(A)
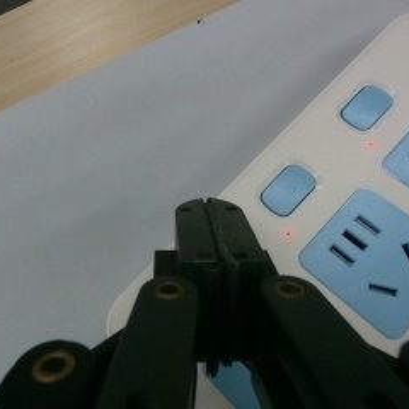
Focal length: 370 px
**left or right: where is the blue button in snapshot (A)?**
Right

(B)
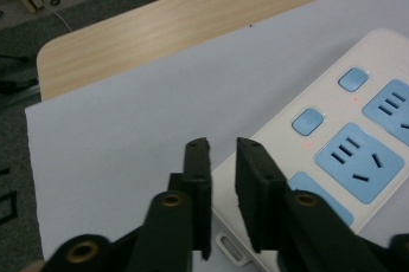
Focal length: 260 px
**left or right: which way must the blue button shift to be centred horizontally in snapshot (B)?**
Left

